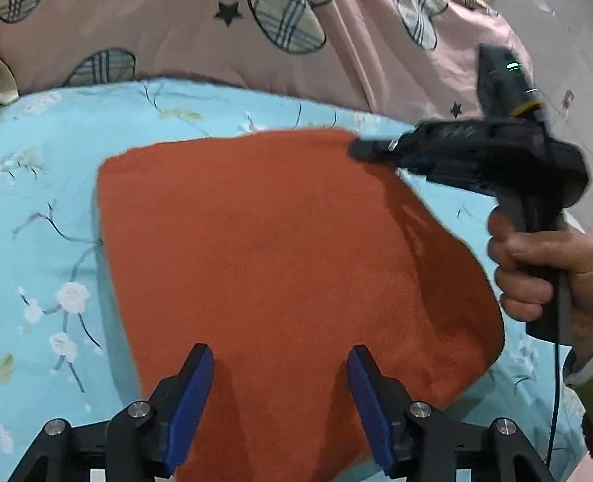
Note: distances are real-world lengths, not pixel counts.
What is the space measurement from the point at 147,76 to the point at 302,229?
0.43 m

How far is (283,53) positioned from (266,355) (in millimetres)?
493

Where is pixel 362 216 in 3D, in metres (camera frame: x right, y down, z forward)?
(0.046, -0.017, 0.207)

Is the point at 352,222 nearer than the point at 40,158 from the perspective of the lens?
Yes

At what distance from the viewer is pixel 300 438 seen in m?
0.12

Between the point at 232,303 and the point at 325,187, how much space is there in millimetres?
109

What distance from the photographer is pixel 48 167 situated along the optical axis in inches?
9.86

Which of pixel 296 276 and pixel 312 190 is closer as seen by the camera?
pixel 296 276

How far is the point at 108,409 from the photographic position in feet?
0.43

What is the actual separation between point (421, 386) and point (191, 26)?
534 millimetres

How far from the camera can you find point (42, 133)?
27.9cm

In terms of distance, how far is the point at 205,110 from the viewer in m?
0.41

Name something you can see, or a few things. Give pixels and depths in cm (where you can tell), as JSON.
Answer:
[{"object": "blue floral bedsheet", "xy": [15, 237]}, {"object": "orange cloth", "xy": [288, 275], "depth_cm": 17.2}]

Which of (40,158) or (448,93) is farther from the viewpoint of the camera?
(448,93)

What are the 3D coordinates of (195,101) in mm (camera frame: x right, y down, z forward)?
(-151, -218, 417)

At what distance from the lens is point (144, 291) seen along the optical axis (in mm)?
158

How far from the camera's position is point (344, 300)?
165mm

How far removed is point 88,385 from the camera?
0.451 feet
